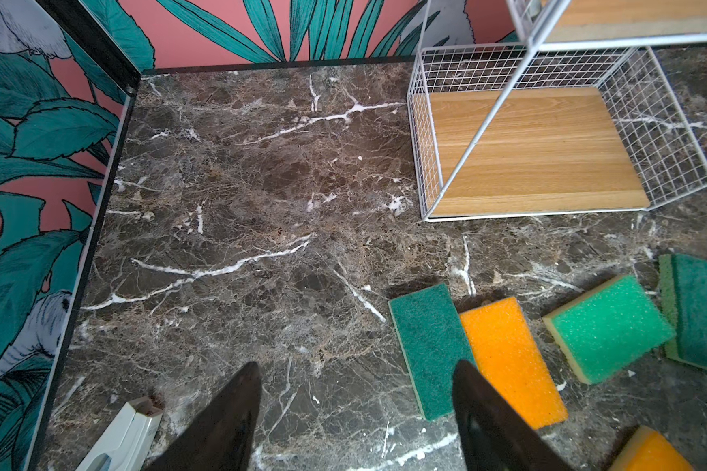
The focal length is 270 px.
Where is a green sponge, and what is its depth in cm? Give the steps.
Pixel: (431, 335)
Edges: (406, 361), (468, 342)
Apparent size = √((468 - 406)² + (361 - 342)²) = 65 px
True size ≈ 7.1 cm
Distance from the camera = focal length × true size / apparent size = 270 × 7.1 / 65 = 29.5 cm
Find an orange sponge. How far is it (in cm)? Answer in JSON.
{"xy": [509, 360], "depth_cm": 29.2}
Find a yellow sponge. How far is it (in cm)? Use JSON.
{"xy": [647, 453], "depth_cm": 26.8}
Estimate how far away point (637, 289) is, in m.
0.315
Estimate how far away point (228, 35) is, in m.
0.446
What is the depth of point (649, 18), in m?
0.137
